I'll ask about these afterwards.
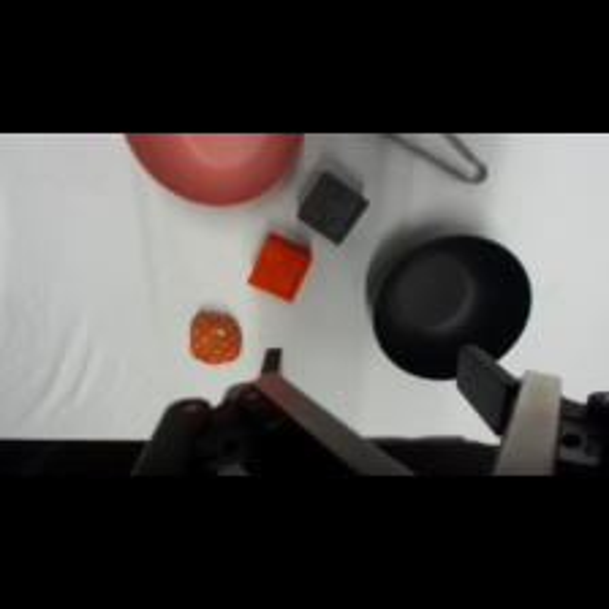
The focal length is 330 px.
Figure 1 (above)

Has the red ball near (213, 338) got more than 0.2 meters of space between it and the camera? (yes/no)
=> Yes.
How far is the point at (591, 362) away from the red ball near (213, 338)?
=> 0.520 meters.
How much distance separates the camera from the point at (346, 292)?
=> 0.425 meters.
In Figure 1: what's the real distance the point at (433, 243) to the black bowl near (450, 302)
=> 0.107 meters.
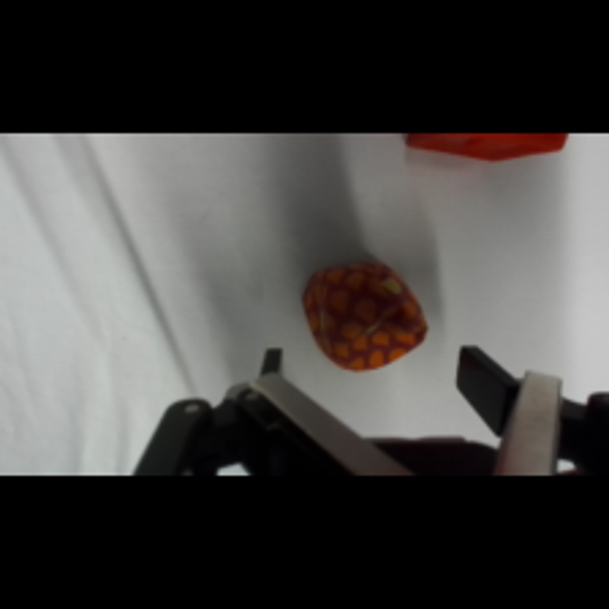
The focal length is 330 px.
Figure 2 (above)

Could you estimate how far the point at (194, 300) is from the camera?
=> 0.214 meters.
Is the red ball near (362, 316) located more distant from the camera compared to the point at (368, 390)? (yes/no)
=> No.
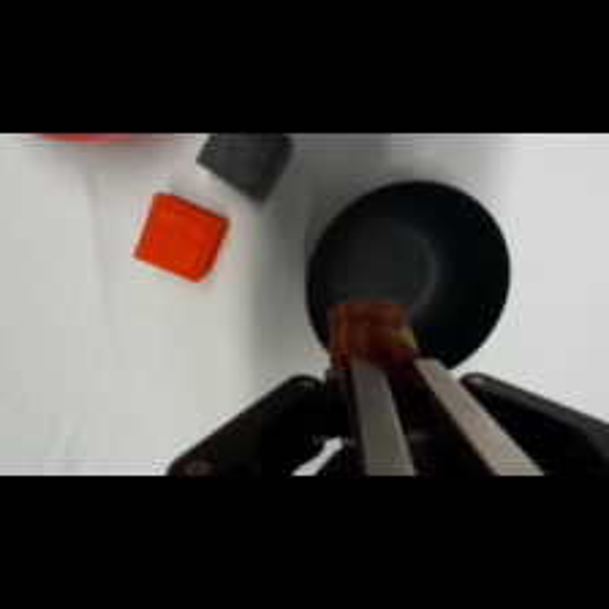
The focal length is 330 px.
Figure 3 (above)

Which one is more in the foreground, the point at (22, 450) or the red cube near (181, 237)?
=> The red cube near (181, 237).
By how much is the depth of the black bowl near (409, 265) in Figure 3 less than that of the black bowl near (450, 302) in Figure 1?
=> 0.095 meters.
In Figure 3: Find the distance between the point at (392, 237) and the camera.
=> 0.323 meters.
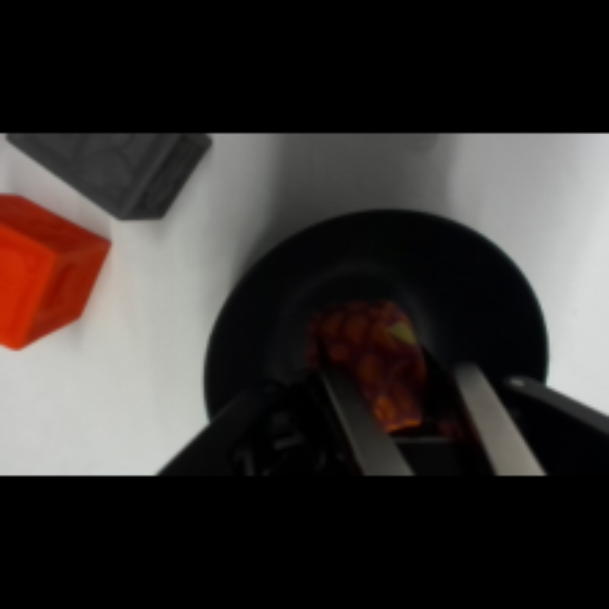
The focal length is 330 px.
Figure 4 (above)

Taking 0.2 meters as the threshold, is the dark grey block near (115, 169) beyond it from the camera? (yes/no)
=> No.
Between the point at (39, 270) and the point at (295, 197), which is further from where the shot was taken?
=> The point at (295, 197).
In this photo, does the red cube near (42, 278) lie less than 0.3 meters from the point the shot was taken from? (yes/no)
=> Yes.
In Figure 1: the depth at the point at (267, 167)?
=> 0.347 meters.
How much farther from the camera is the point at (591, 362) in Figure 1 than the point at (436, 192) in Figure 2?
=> 0.265 meters.
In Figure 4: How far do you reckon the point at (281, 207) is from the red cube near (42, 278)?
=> 0.124 meters.
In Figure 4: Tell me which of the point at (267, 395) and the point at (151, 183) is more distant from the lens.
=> The point at (151, 183).
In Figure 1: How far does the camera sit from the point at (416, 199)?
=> 0.384 meters.
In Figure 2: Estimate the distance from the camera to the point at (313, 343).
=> 0.226 meters.
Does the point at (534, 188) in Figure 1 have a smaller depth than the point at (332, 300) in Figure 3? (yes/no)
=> No.
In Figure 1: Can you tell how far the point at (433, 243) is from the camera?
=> 0.355 meters.
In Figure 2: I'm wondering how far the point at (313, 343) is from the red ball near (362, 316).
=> 0.059 meters.
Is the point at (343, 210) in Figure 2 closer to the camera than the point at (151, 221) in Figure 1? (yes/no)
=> Yes.
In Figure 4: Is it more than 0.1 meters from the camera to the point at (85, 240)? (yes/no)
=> Yes.
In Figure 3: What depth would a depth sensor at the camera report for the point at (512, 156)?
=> 0.312 meters.
